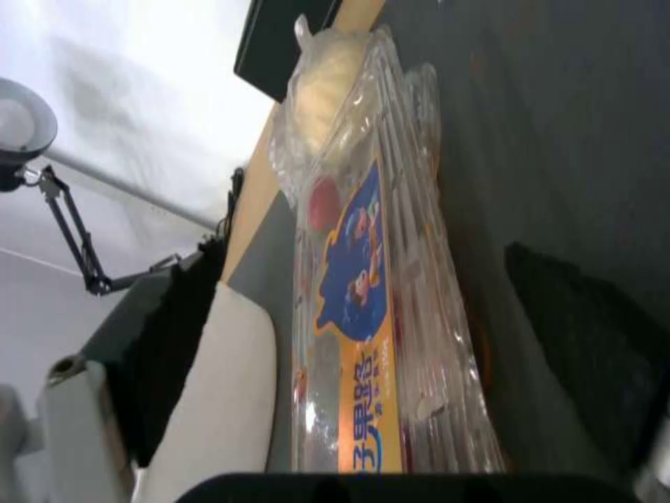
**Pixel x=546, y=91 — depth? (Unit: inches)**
about 5.8in

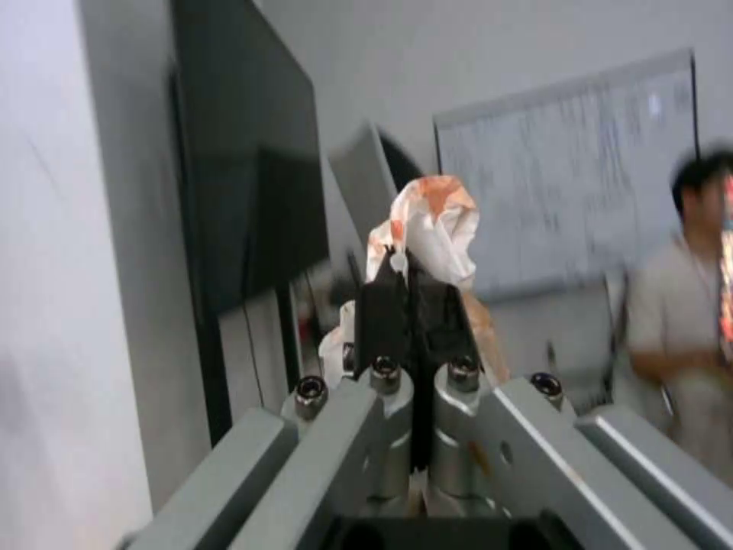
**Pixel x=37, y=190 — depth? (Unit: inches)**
about 28.8in

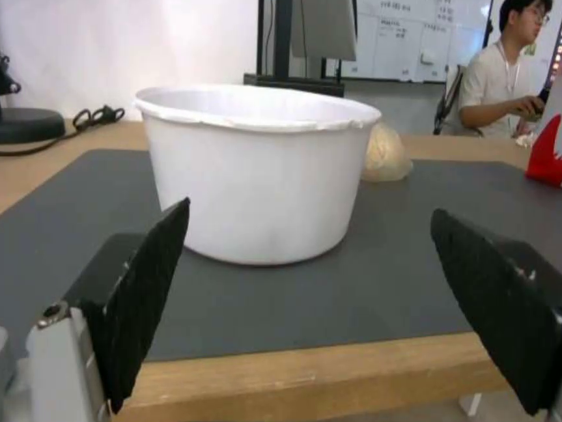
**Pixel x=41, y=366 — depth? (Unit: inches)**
about 2.5in

